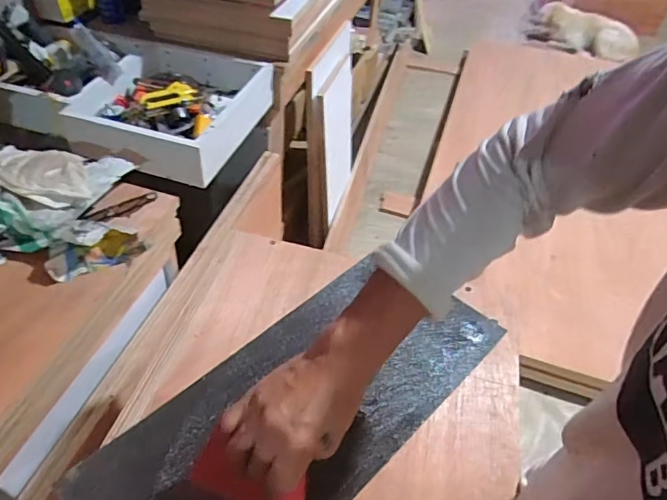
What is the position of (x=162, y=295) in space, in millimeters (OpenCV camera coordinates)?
(-361, 96, 1006)

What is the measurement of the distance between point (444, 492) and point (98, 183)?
29.14 inches

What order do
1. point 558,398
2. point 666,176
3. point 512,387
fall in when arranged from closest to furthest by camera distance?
1. point 666,176
2. point 512,387
3. point 558,398

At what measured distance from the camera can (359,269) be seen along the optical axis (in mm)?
669

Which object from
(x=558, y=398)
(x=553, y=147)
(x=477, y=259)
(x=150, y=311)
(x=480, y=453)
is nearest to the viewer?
(x=553, y=147)

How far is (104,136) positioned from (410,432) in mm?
882

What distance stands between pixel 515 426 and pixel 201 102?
0.985m

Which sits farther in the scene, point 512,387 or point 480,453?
point 512,387

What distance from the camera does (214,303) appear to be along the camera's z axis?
622 mm

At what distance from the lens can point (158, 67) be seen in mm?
1335

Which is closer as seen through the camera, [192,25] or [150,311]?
[150,311]

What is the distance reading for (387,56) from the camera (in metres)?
2.733

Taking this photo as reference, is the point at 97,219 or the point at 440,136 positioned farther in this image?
the point at 440,136

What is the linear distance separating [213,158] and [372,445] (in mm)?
729

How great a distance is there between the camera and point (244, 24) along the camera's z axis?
1.231 m

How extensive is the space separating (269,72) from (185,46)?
0.242m

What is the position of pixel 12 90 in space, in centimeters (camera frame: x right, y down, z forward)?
(-75.2, -37.3, 110.5)

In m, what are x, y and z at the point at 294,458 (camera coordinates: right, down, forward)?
(-0.031, 0.161, 0.373)

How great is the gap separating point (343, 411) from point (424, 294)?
0.115 m

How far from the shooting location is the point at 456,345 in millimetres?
603

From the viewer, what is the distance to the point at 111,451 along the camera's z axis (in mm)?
457

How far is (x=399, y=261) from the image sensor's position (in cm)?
42.2

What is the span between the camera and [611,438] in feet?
1.037
